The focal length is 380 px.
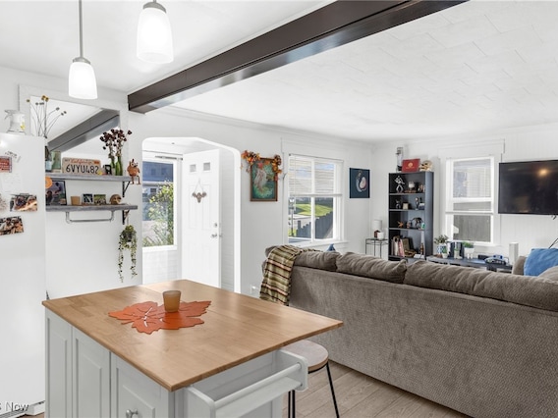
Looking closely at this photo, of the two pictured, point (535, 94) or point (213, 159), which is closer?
point (535, 94)

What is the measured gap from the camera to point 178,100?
10.6 feet

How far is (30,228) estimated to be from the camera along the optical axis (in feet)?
8.23

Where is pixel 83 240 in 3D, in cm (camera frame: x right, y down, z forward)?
(-174, 28, 344)

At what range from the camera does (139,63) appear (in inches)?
113

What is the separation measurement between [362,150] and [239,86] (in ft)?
12.3

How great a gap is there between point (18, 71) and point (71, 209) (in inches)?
45.9

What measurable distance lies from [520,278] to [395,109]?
2592 mm

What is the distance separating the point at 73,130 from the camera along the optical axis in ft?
11.0

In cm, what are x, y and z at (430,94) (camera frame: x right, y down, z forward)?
(146, -110, 363)

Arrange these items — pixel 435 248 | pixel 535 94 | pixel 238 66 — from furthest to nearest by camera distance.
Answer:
pixel 435 248
pixel 535 94
pixel 238 66

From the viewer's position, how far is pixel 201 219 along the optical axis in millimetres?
5147

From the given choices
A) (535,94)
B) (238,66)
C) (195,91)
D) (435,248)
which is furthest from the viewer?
(435,248)

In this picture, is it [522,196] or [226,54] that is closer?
[226,54]

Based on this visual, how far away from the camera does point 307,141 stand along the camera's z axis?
574cm

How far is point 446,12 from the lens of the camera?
2117 mm

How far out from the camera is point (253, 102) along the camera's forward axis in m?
3.97

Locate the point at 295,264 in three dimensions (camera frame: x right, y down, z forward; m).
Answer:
(0.14, 0.47, 3.21)

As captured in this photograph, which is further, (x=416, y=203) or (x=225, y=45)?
(x=416, y=203)

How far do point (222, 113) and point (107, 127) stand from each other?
1311 millimetres

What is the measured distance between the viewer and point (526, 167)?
496 centimetres

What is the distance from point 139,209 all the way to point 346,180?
12.0 feet

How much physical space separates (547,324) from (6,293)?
3.09m
